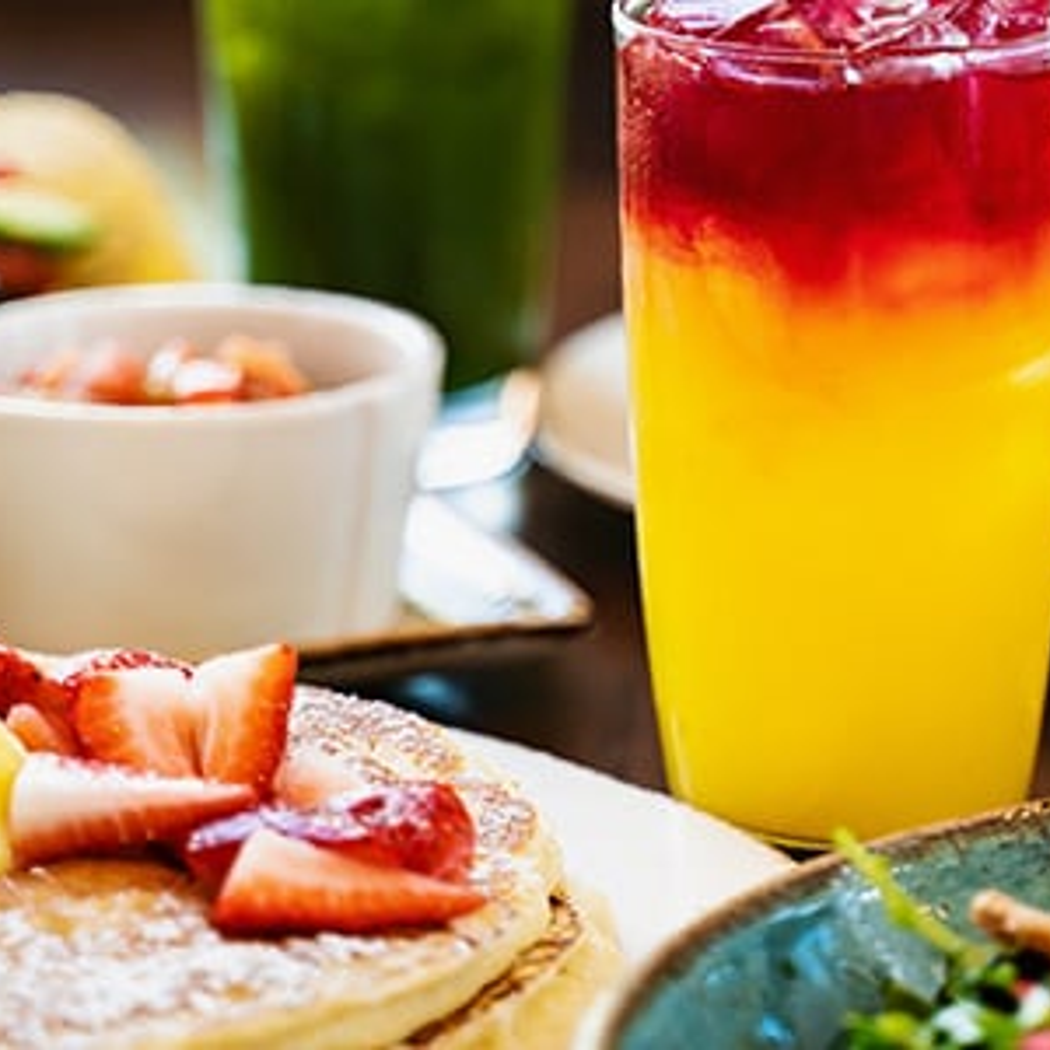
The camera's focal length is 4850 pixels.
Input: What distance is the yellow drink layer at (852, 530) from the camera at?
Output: approximately 92.9 cm
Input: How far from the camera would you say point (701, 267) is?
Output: approximately 92.1 cm
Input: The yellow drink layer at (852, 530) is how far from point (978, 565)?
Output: approximately 2.7 cm
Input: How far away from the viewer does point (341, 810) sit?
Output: approximately 84.1 cm
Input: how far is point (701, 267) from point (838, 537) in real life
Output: approximately 5.8 cm
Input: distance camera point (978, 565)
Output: approximately 93.9 cm
